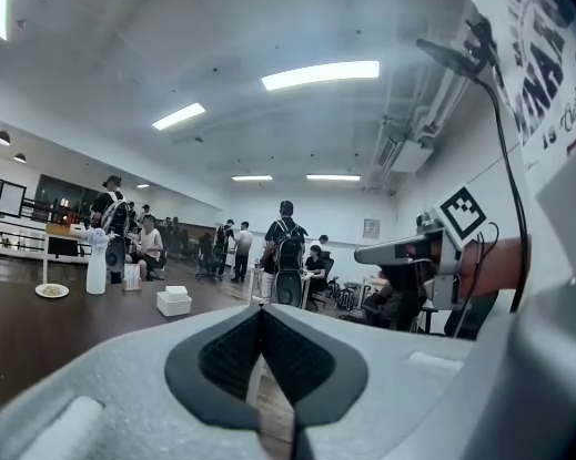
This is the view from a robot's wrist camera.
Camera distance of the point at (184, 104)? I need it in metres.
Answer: 2.45 metres
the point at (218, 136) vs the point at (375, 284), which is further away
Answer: The point at (218, 136)
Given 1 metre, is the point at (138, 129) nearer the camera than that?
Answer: No
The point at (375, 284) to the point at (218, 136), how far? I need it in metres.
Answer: 4.51 metres
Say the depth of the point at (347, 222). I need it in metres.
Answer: 4.86 metres
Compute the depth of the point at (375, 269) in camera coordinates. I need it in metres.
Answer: 4.56 metres
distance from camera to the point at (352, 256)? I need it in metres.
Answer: 4.73 metres
